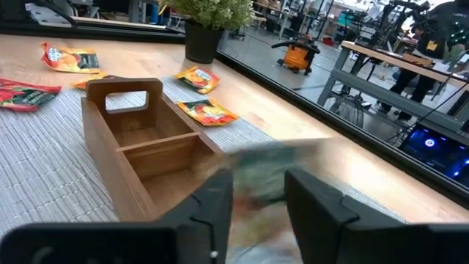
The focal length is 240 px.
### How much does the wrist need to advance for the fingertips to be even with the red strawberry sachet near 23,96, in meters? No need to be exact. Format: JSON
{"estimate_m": 0.16}

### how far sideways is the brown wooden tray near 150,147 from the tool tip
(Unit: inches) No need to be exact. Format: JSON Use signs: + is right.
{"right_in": -3}

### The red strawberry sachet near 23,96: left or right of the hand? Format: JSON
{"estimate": "left"}

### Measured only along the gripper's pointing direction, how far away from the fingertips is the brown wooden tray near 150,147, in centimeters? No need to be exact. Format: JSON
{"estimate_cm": 7}

